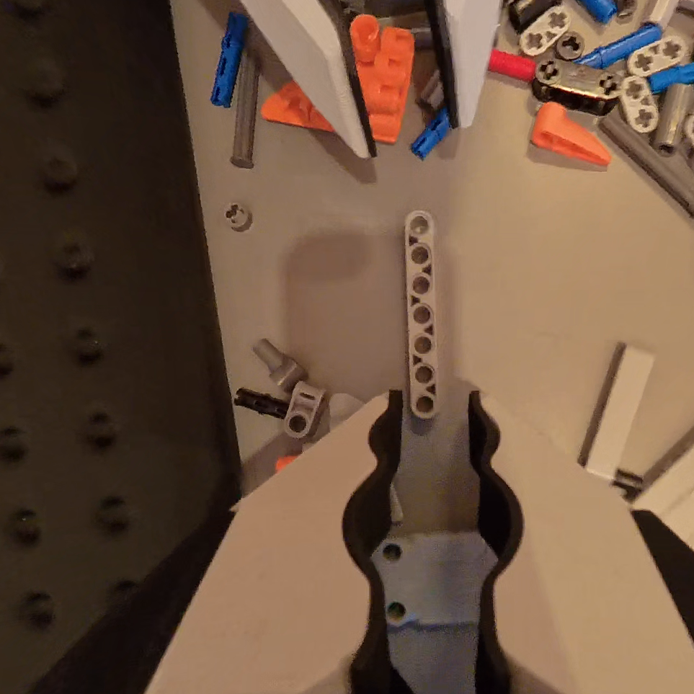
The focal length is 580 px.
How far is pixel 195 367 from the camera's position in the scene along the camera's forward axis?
0.164 meters

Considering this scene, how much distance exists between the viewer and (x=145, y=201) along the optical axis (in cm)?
17.0

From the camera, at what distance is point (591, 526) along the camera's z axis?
0.270 ft

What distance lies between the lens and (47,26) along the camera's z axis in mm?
178

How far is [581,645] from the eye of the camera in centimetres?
6.3

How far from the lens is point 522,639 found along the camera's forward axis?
65 mm

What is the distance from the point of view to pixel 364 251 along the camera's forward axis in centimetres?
17.3

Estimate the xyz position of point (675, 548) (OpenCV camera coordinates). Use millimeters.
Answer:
(49, 30, 76)

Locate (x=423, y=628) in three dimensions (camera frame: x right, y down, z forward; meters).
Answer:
(0.022, 0.080, 0.152)

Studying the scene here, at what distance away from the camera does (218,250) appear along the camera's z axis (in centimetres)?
18.2

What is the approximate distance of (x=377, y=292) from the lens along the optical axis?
170 mm

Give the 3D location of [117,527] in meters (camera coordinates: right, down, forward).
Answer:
(-0.057, 0.048, 0.153)
